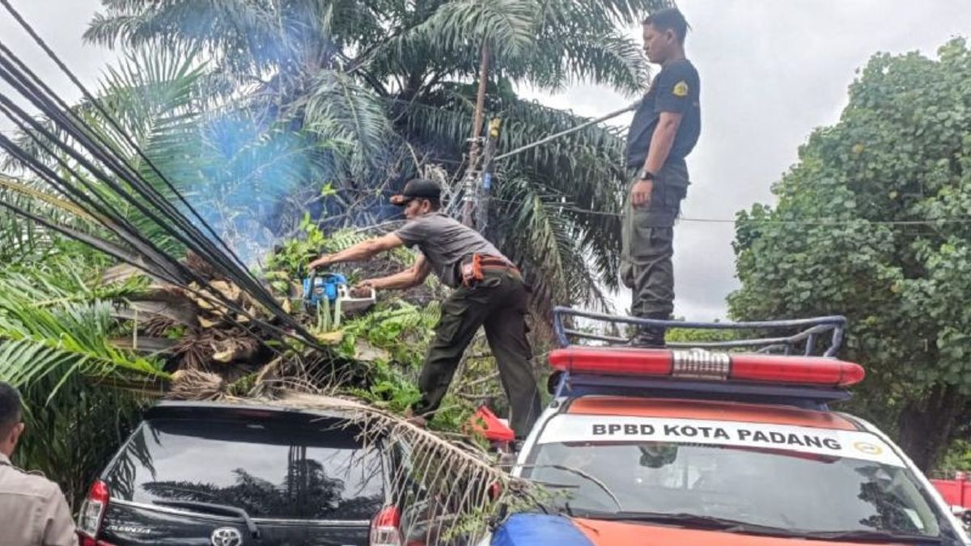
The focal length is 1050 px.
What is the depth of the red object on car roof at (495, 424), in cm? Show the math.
Edges: (474, 412), (514, 440)
True size ~ 29.9 cm
Apparent size = sqrt((514 - 474)**2 + (440 - 412)**2) = 49 px
Depth = focal length * true size / apparent size = 1050 * 29.9 / 49 = 640.7 cm
